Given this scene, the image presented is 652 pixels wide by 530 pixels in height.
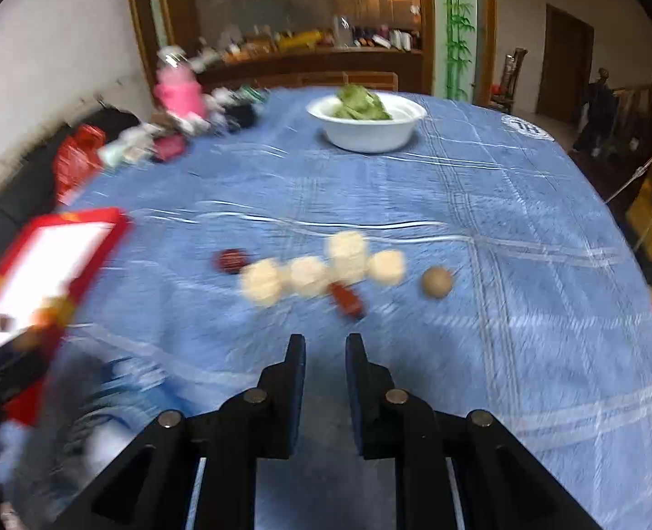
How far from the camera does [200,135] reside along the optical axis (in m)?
0.415

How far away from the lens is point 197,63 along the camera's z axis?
0.968 metres

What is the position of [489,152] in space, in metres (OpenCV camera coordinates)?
(0.230, -0.160, 0.326)

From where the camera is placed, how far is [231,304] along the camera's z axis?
0.186 meters

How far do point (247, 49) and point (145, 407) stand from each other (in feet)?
4.654

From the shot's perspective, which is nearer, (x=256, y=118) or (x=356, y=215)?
(x=356, y=215)

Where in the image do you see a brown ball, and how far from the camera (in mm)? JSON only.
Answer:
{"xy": [437, 281], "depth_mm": 172}

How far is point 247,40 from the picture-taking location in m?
1.021

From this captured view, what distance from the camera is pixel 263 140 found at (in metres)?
0.370

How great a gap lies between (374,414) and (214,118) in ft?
1.672

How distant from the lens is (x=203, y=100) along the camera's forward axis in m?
0.472

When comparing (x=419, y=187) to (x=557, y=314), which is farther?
(x=419, y=187)

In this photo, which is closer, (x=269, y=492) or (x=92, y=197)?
(x=269, y=492)

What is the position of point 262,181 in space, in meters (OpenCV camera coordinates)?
(-0.069, -0.090, 0.290)

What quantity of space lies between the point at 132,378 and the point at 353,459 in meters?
0.148

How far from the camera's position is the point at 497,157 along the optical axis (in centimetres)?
31.6

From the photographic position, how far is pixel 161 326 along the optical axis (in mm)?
174

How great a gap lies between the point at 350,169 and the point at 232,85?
1141mm
